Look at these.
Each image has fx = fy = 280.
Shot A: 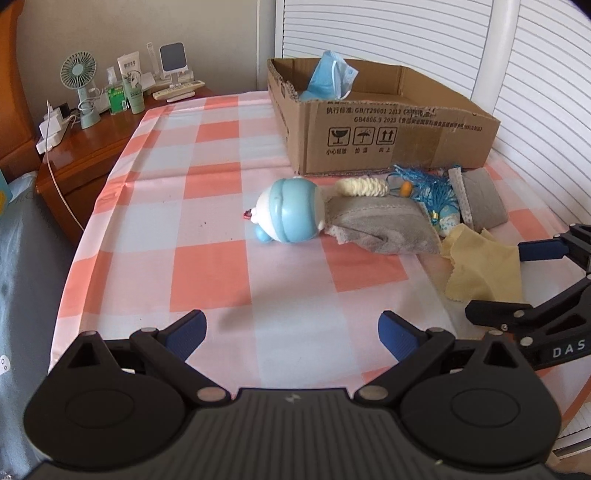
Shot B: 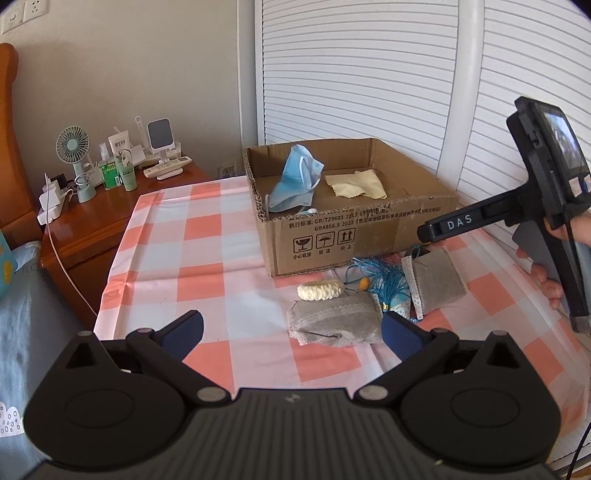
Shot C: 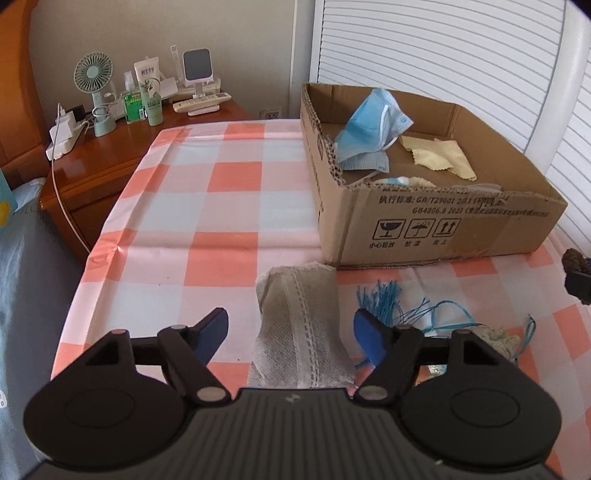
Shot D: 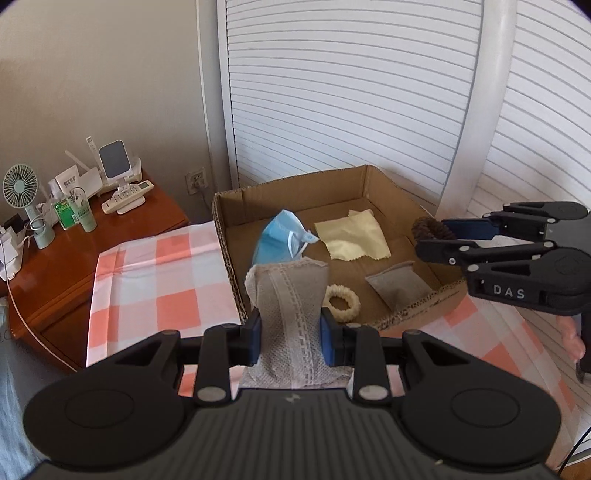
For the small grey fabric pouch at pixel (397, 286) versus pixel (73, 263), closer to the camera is the small grey fabric pouch at pixel (397, 286).
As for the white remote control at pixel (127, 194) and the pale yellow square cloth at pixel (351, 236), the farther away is the white remote control.
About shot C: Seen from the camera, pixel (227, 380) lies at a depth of 15.0 cm.
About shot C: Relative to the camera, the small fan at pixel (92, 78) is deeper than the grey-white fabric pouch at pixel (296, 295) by 26.5 cm.
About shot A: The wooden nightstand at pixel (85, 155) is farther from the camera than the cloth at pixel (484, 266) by 23.7 cm.
